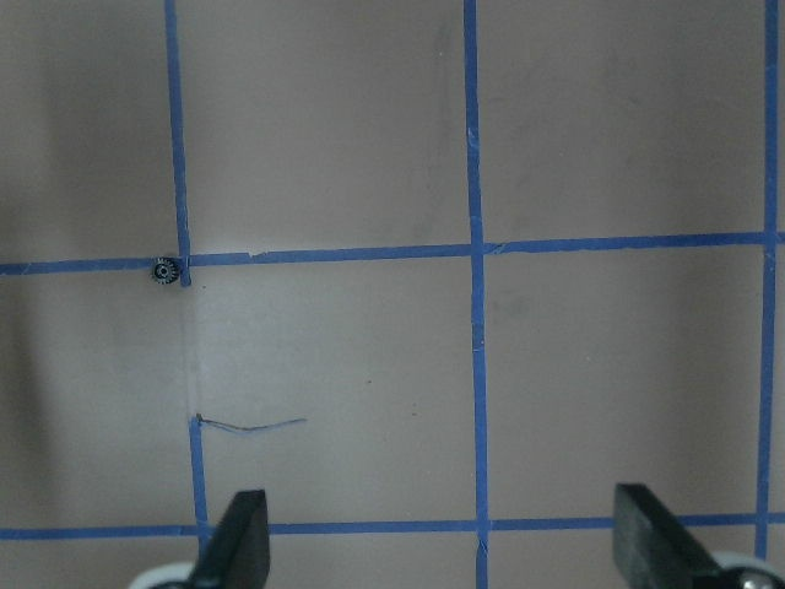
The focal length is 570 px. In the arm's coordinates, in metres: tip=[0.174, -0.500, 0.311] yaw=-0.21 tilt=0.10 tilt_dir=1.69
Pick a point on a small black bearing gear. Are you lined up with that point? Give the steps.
Small black bearing gear: pixel (164, 273)
Going straight down, the gripper lands at: (425, 361)
Offset right in the picture ≈ -0.216 m
Offset up in the picture ≈ 0.079 m
Picture right, in the arm's axes = (cos(yaw), sin(yaw)) = (cos(-0.21), sin(-0.21)) = (0.978, -0.208)
Picture up, in the arm's axes = (-sin(yaw), cos(yaw)) = (0.208, 0.978)
Move = offset right × picture right + offset up × picture up = -0.216 × (0.978, -0.208) + 0.079 × (0.208, 0.978) = (-0.195, 0.122) m
New position = tip + move = (0.174, -0.500) + (-0.195, 0.122) = (-0.021, -0.378) m
Length of the move = √((-0.195)² + 0.122²) = 0.230 m
Lined up (within 0.02 m)? 0.230 ≥ 0.02, so no
